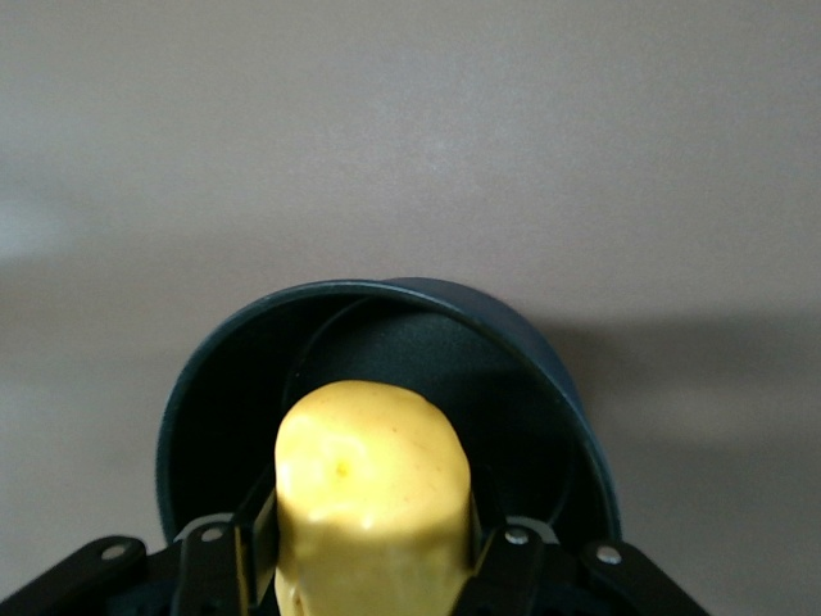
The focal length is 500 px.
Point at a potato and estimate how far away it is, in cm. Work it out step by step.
Pixel: (372, 494)
Endpoints: (277, 498), (470, 498)
Apparent span = 470 - 277 = 193 px
Real span ≈ 5.2 cm
Distance from the camera = focal length · real span / apparent span = 500 · 5.2 / 193 = 13.5 cm
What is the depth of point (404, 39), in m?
0.235
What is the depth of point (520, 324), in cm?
21.5
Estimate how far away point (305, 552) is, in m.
0.128
